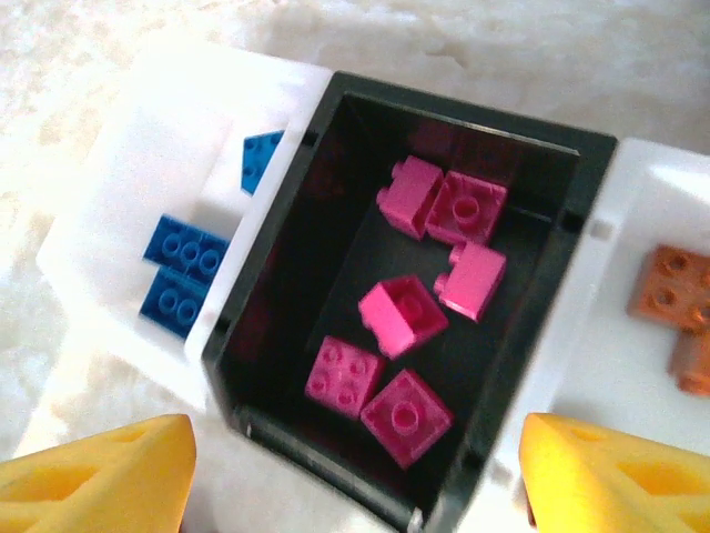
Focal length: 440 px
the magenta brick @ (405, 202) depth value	8.7 inches
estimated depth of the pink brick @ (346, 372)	8.8 inches
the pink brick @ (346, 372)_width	1.3 inches
